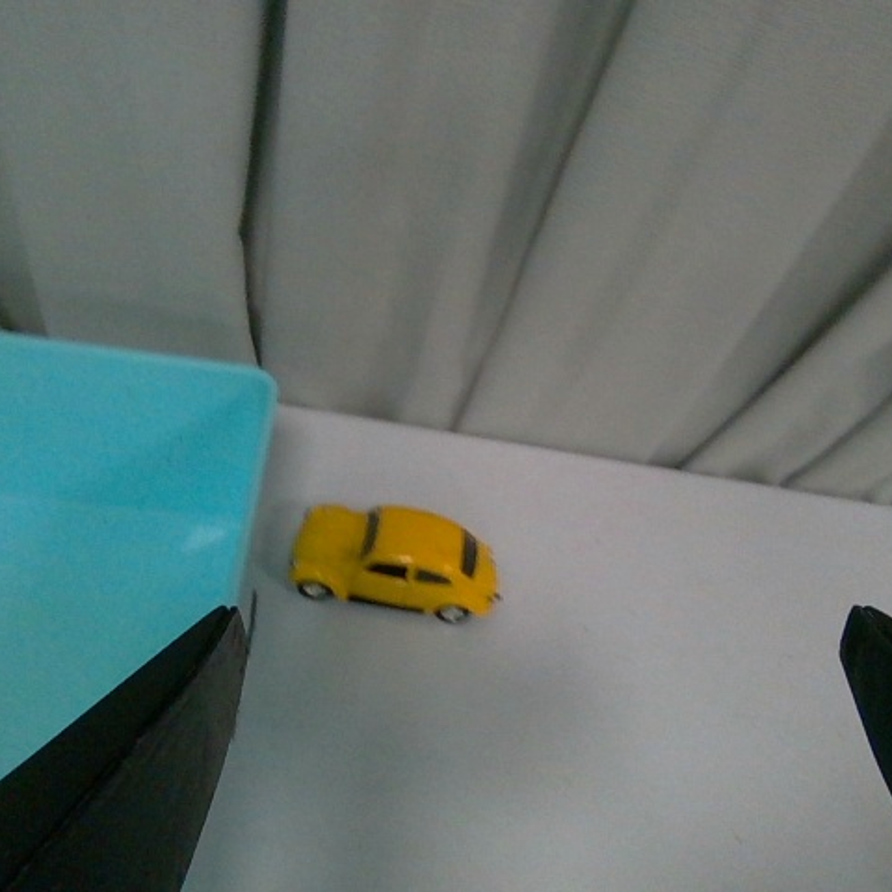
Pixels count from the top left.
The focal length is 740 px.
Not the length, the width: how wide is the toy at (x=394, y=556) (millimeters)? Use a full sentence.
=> The width of the toy at (x=394, y=556) is 49mm.
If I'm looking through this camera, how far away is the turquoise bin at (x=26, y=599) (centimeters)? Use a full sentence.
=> The camera sees the turquoise bin at (x=26, y=599) at a depth of 33.4cm.
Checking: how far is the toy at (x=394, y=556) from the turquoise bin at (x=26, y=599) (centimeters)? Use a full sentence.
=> A straight line from the toy at (x=394, y=556) to the turquoise bin at (x=26, y=599) would be 16.8cm long.
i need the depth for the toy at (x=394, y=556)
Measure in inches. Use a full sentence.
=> From the viewpoint of this photo, the toy at (x=394, y=556) is 14.0in away.
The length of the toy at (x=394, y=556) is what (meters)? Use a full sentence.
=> From one end to the other, the toy at (x=394, y=556) is roughly 0.102m.
